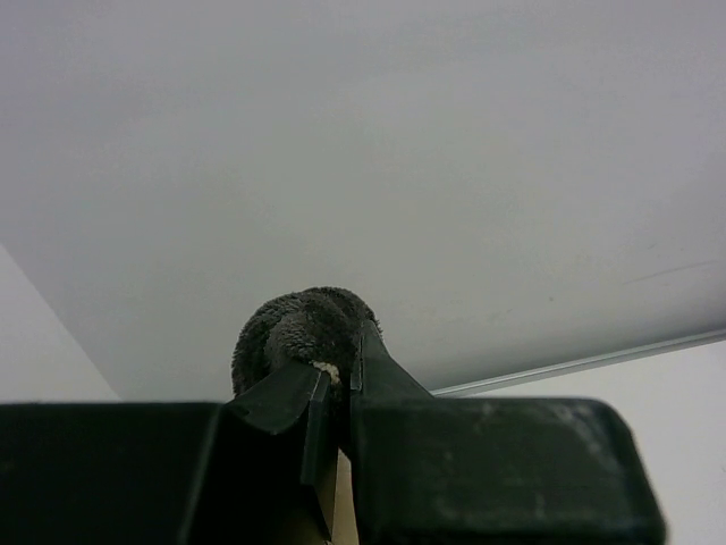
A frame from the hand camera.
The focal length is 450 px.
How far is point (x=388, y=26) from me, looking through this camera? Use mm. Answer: 469mm
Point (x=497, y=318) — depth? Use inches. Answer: 29.8in
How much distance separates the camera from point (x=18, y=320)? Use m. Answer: 0.547m
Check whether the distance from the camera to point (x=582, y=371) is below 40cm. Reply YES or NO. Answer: NO
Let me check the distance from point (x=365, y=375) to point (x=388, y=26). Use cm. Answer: 47.4cm
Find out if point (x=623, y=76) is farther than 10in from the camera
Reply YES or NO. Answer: YES
